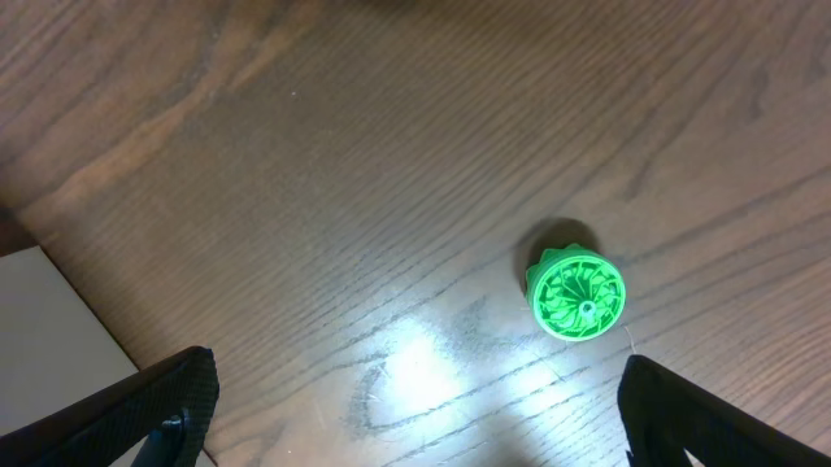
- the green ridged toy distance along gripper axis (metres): 0.13
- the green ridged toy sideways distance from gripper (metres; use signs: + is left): -0.09
